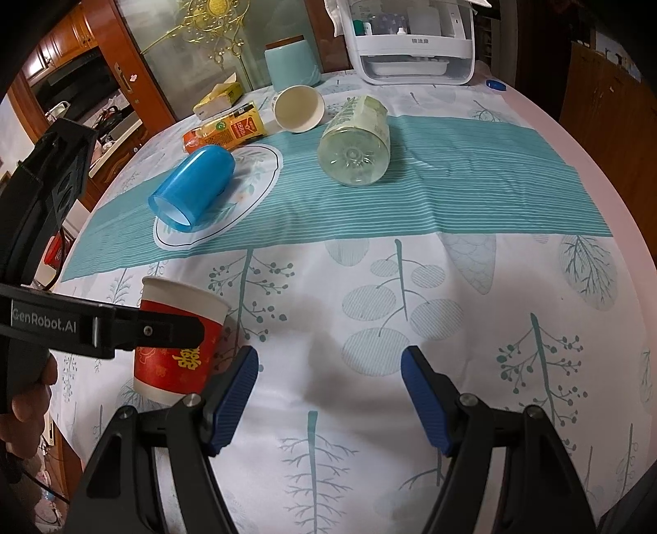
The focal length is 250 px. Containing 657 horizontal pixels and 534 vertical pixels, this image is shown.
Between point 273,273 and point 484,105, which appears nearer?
point 273,273

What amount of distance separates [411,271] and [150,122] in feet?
3.277

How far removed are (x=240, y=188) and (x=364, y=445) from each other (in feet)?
0.930

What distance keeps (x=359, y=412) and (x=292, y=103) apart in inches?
14.34

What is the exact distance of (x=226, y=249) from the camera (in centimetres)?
22.4

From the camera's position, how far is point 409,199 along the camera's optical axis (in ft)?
0.690

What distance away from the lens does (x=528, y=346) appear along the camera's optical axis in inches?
5.05

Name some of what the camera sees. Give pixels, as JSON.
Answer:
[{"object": "white appliance", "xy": [410, 41]}]

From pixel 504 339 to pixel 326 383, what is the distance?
123 millimetres

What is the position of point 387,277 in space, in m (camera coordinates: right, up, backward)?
(0.041, 0.004, -0.178)

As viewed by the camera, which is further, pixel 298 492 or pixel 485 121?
pixel 485 121

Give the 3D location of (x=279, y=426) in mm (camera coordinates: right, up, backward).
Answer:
(-32, -92, -140)

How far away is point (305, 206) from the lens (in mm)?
230

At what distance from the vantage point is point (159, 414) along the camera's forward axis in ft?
0.216

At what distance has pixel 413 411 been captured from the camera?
5.10 inches

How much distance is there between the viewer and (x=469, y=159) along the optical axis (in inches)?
8.83

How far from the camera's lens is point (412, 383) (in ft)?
0.332

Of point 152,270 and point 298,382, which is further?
point 152,270
